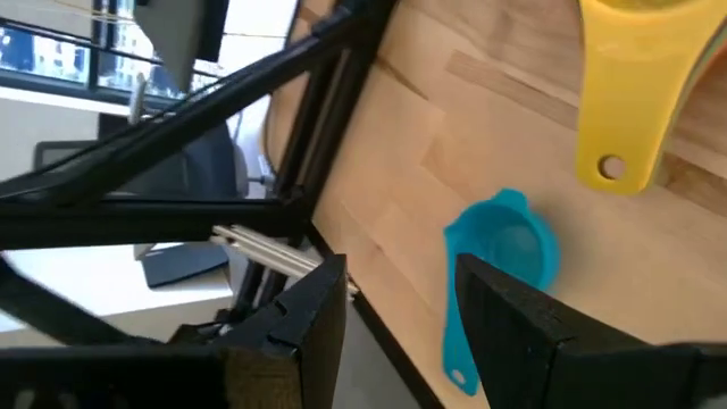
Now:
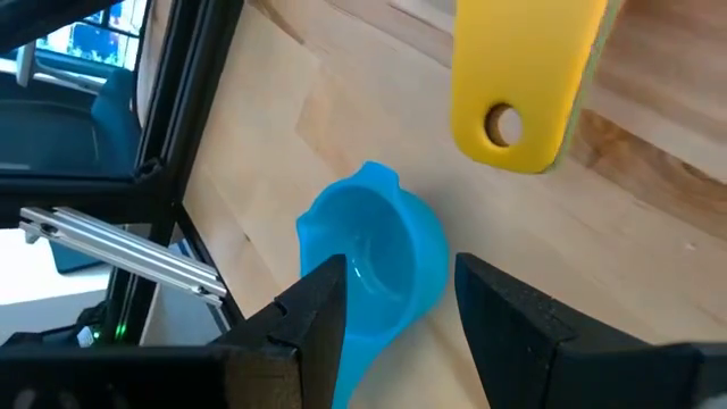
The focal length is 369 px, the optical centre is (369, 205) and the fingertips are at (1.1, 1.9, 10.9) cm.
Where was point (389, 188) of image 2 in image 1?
[522, 206]
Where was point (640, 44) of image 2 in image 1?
[701, 110]
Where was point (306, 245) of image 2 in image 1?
[452, 247]
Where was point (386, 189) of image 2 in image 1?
[520, 207]
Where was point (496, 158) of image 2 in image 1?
[607, 186]
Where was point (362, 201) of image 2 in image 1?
[497, 215]
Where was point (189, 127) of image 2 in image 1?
[323, 164]
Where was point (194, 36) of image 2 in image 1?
[328, 99]
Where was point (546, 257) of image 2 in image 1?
[639, 251]
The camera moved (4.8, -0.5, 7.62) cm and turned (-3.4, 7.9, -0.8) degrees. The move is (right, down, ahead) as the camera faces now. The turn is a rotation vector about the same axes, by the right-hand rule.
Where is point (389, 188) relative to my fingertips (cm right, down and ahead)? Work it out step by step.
In image 1: (522, 206)
Lens distortion: small
Without the rotation = (522, 206) rotated by (3.4, -7.9, 0.8) degrees = (466, 186)
Shift in x = 466 - 389 = 77 px
Pixels from centre = 466 - 369 = 97 px
Depth = (focal length * move right - pixels from centre * move ahead) / shift = (369 * 4.8 - 97 * 7.62) / 77 = (1771.2 - 739.14) / 77 = 1032.06 / 77 = 13.4 cm
Right of the camera = (x - centre x) * depth / focal length = (389 - 369) * 13.4 / 369 = 0.7 cm
Down from the camera = (y - centre y) * depth / focal length = (188 - 205) * 13.4 / 369 = -0.6 cm
From the fingertips = (right, down, depth) - fingertips = (0.7, -0.6, 13.4) - (1.1, 1.9, 10.9) = (-0.4, -2.5, 2.5) cm
Between the fingers? no
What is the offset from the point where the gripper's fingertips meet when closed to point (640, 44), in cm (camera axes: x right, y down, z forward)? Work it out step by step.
In image 1: (701, 110)
Lens distortion: small
Without the rotation = (701, 110) rotated by (3.4, -7.9, 0.8) degrees = (624, 101)
Shift in y = 101 - 44 = 57 px
Pixels from centre = 101 - 205 = -104 px
Depth = (focal length * move down - pixels from centre * move ahead) / shift = (369 * (-0.5) - (-104) * 7.62) / 57 = (-184.5 - (-792.48)) / 57 = 607.98 / 57 = 10.7 cm
Right of the camera = (x - centre x) * depth / focal length = (640 - 369) * 10.7 / 369 = 7.9 cm
Down from the camera = (y - centre y) * depth / focal length = (44 - 205) * 10.7 / 369 = -4.7 cm
From the fingertips = (right, down, depth) - fingertips = (7.9, -4.7, 10.7) - (1.1, 1.9, 10.9) = (6.8, -6.6, -0.2) cm
Between the fingers? no
